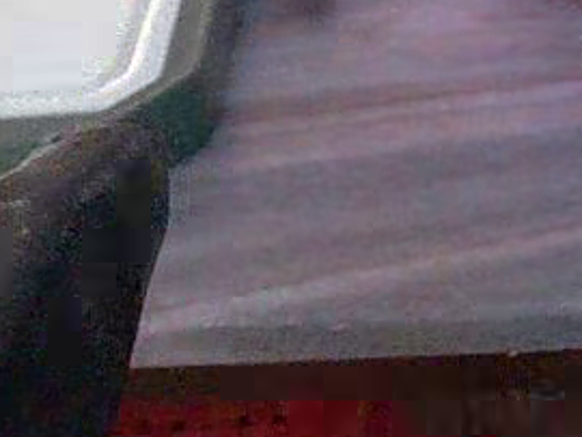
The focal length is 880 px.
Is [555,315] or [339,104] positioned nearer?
[555,315]

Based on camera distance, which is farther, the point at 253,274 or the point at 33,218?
the point at 253,274

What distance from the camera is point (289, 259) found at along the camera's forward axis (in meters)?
0.21

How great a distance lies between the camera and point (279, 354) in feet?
0.66

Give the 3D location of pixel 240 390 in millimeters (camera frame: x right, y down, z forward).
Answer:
(-11, 39, 208)

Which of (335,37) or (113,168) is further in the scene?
(335,37)

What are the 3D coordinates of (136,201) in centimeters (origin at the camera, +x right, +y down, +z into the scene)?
(-1.6, -0.2, 9.3)

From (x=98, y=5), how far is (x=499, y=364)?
0.508 feet

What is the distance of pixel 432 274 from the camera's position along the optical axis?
0.20m

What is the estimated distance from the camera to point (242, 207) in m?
0.22

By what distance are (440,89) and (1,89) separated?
0.12 meters

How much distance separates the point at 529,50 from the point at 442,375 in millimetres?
104

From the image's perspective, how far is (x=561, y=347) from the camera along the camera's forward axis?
0.625 ft

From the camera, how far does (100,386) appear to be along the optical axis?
82 millimetres

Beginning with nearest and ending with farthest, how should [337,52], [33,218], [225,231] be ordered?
[33,218], [225,231], [337,52]

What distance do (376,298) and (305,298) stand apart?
0.02 m

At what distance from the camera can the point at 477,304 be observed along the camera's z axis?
19.0 cm

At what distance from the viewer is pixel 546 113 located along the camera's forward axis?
0.749 feet

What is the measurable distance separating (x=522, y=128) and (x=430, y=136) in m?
0.03

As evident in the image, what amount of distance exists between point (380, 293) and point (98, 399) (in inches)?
4.72

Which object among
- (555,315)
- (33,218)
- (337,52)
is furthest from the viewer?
(337,52)

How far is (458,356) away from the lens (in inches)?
7.66

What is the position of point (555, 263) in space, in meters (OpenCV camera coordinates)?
(0.060, 0.010, 0.194)
